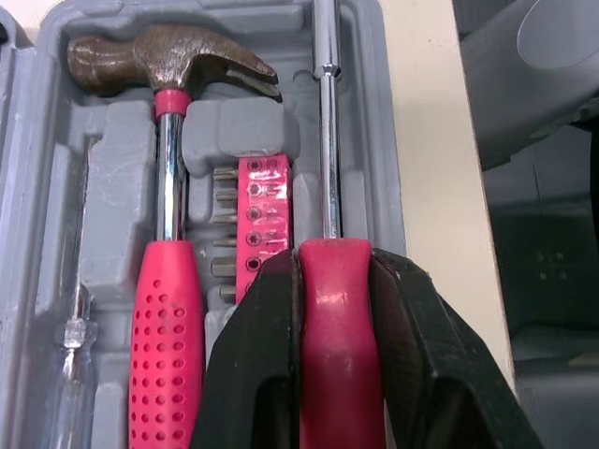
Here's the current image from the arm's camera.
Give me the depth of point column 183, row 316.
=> 10.9cm
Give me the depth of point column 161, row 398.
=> 10.5cm
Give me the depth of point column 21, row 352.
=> 10.6cm
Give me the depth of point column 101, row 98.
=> 13.4cm
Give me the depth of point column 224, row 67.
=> 12.8cm
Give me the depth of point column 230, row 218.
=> 12.1cm
